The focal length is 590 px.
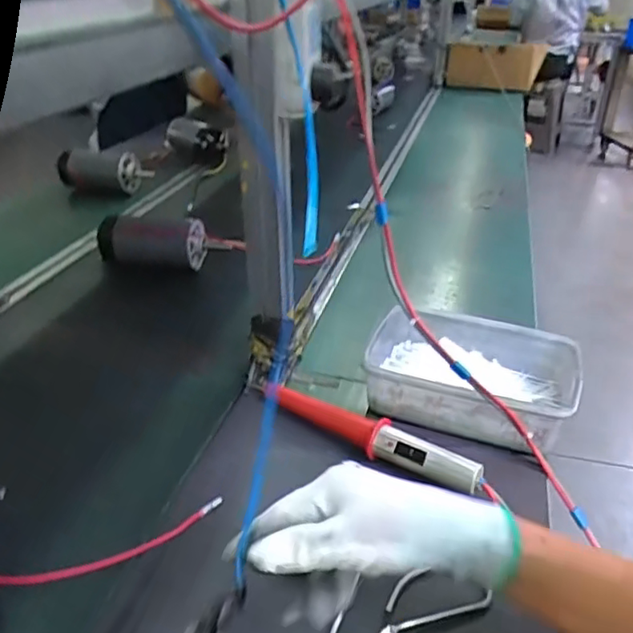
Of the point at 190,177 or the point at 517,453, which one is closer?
the point at 517,453

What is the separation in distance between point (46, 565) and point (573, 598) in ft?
1.344

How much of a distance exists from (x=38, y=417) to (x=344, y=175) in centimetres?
70.2

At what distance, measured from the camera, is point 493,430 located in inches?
23.75

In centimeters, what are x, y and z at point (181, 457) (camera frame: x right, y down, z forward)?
(-13.7, 14.3, 60.4)

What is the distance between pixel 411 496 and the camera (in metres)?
0.354

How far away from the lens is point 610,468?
159.2 cm

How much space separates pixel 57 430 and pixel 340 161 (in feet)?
2.252

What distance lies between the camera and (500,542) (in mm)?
339

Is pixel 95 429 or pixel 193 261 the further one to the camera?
pixel 193 261

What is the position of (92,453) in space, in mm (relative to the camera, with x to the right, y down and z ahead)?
(-226, 139, 601)

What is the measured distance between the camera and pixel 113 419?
2.113 feet

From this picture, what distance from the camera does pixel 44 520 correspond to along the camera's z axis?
53.3cm

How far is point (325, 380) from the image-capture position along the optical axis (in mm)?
717

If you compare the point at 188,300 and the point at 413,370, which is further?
the point at 188,300

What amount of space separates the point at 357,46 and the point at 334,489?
0.403 m

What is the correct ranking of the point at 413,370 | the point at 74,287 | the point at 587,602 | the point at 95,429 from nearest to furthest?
the point at 587,602, the point at 95,429, the point at 413,370, the point at 74,287

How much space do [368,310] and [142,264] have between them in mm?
379

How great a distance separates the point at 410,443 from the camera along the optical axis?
0.567 meters

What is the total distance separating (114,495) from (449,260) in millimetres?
889

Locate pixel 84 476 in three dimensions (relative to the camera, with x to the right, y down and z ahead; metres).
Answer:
(-0.224, 0.155, 0.575)

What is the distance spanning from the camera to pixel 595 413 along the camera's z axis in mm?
1857

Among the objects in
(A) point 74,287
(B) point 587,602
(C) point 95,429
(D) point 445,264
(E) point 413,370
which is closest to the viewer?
(B) point 587,602
